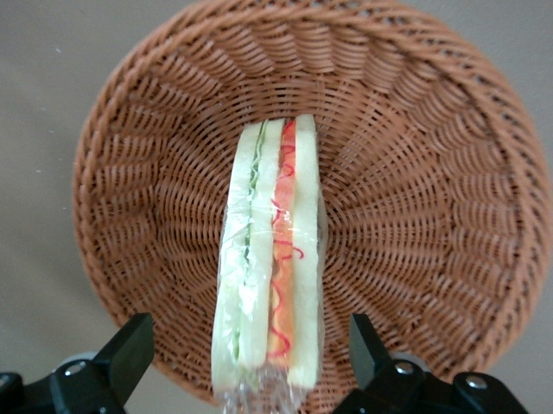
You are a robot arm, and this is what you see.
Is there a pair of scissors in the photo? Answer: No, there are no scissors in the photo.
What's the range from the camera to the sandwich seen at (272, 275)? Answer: 15.9 centimetres
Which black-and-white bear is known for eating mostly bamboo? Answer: The giant panda
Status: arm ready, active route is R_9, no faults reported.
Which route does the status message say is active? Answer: R_9
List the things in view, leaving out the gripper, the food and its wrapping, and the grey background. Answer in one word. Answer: Basket
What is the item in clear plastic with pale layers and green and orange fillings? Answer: A wrapped sandwich
